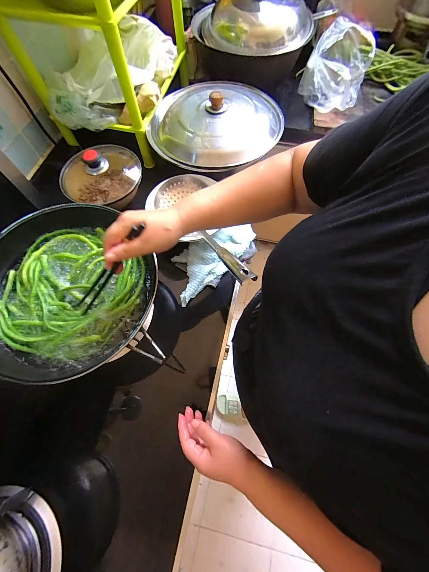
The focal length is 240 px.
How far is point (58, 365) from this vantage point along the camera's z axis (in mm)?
378

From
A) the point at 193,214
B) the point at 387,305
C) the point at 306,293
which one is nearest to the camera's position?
the point at 387,305

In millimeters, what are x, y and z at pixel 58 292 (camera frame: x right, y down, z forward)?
(-286, 11, 436)

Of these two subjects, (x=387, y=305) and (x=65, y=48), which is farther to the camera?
(x=65, y=48)

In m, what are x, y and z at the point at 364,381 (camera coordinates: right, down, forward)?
(0.113, 0.072, 0.180)

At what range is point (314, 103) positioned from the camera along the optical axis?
746mm

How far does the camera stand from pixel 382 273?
185 millimetres

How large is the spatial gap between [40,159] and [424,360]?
0.90 metres

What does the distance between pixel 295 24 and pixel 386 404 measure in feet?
3.17

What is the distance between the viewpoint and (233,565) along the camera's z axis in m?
0.97

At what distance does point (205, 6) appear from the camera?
29.62 inches

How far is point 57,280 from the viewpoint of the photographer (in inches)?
17.34

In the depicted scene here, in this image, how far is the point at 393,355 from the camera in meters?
0.17

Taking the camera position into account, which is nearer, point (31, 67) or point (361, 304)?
point (361, 304)

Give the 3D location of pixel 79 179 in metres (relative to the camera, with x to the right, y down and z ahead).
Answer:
(-0.347, -0.274, 0.612)

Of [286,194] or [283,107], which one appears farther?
[283,107]

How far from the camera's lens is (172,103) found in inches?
25.73

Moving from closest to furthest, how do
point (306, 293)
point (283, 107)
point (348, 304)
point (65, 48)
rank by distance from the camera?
point (348, 304), point (306, 293), point (65, 48), point (283, 107)

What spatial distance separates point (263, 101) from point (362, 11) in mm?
783

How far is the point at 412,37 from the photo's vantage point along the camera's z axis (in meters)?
0.80

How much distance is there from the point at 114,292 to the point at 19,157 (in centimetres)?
50.6

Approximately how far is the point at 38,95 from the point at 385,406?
2.977 ft

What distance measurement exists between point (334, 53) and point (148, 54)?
58.2 centimetres
